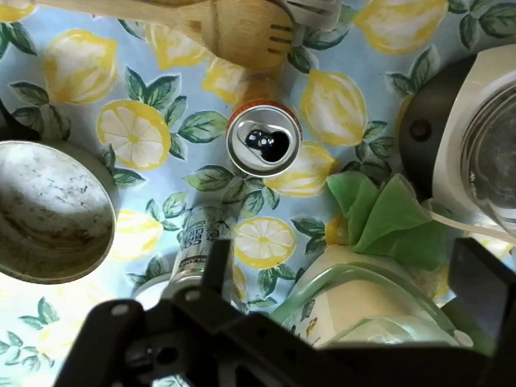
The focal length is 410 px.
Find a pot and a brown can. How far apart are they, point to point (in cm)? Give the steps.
Pot: at (33, 188), depth ≈ 46.1 cm
Brown can: at (263, 134), depth ≈ 29.2 cm
Difference in the image plane ≈ 26.3 cm
Depth difference = 46.1 − 29.2 = 16.9 cm
Total distance = √(difference in the image plane² + depth difference²) = √(26.3² + 16.9²) = 31.3 cm
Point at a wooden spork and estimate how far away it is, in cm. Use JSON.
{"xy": [243, 28], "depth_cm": 39.7}
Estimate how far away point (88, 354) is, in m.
0.091
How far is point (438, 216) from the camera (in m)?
0.426
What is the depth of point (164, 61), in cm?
41.2
